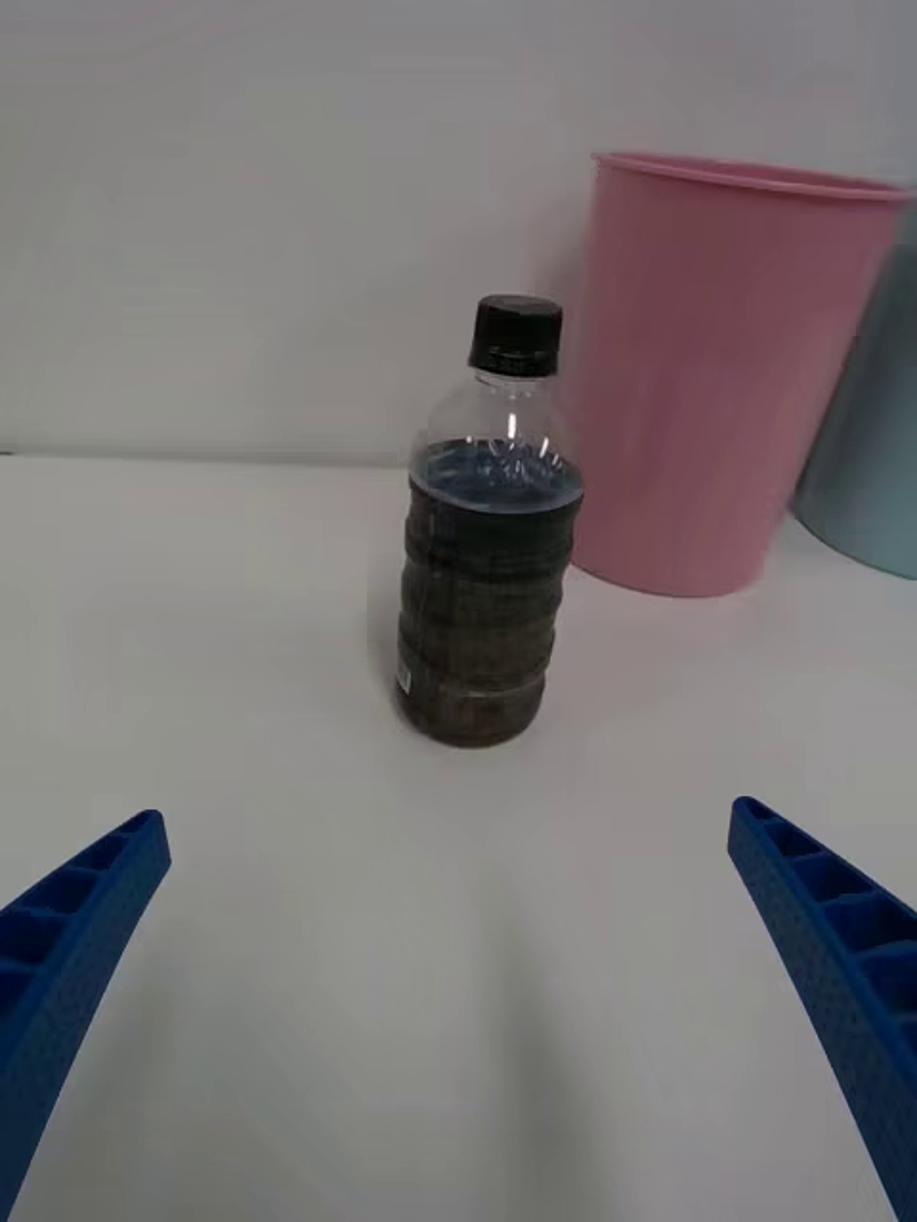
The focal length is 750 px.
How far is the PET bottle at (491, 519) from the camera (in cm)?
30.4
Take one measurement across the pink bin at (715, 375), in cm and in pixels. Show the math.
Real size ≈ 26.8 cm
Edges: (674, 596), (755, 167)
Apparent size = √((755 - 674)² + (596 - 167)²) = 437 px
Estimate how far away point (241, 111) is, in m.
0.44
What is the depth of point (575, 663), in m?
0.39
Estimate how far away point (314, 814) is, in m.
0.29
